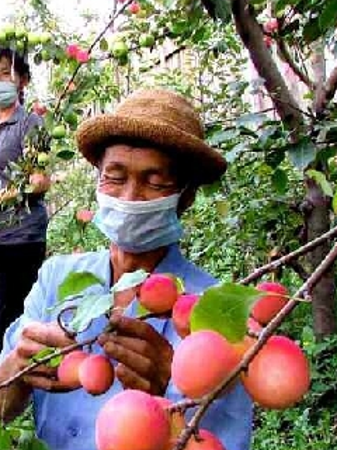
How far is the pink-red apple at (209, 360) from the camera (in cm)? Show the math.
Edges: (226, 339), (177, 389)
Actual span: about 5.2 cm
Span in the image = sqrt((226 - 177)^2 + (389 - 339)^2) = 70 px
Focal length: about 760 px
Depth = focal length * actual span / span in the image = 760 * 5.2 / 70 = 56.5 cm
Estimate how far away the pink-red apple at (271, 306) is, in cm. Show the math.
Edges: (263, 281), (263, 326)
Actual span: about 4.1 cm
Span in the image = 326 - 281 = 45 px
Depth = focal length * actual span / span in the image = 760 * 4.1 / 45 = 69.2 cm
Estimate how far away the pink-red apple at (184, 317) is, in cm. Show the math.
Edges: (189, 293), (178, 335)
Actual span: about 4.0 cm
Span in the image = sqrt((189 - 178)^2 + (335 - 293)^2) = 43 px
Depth = focal length * actual span / span in the image = 760 * 4.0 / 43 = 70.7 cm
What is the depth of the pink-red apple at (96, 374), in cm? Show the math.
Edges: (96, 353), (96, 395)
Actual span: about 4.3 cm
Span in the image = 395 - 353 = 42 px
Depth = focal length * actual span / span in the image = 760 * 4.3 / 42 = 77.8 cm
